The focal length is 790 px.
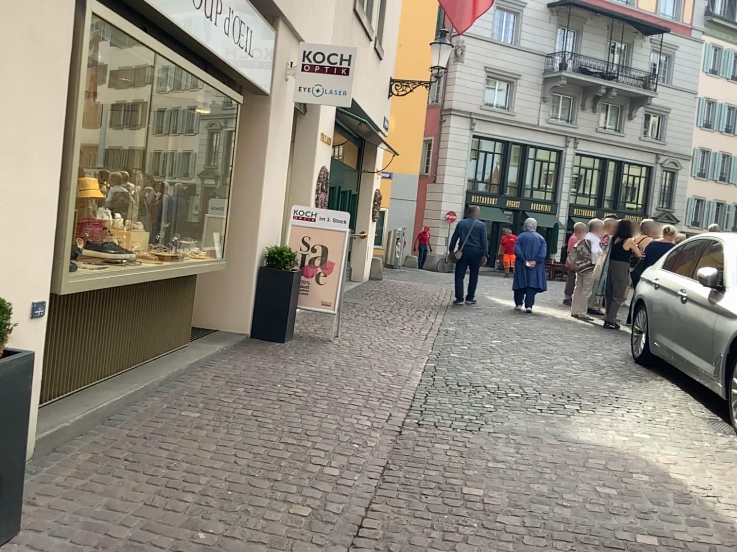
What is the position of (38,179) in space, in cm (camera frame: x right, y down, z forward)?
(-148, -43, 346)

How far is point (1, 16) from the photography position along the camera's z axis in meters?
3.02

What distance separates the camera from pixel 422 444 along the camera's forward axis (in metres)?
4.79

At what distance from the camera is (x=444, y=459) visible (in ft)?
14.9

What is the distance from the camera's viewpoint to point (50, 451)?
12.4 feet

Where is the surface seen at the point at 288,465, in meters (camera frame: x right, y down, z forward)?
(-0.42, 0.99, 4.12)

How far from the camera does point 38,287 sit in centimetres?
355

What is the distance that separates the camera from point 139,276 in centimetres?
465

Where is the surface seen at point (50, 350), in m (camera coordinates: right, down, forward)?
(-1.73, 0.41, 4.23)

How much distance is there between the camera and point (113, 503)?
10.9 ft

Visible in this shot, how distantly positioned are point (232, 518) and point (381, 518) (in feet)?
2.20

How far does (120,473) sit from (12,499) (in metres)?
0.79

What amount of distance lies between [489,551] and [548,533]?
37cm

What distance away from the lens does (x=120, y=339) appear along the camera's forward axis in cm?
484

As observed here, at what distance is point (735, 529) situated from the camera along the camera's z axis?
3775 millimetres
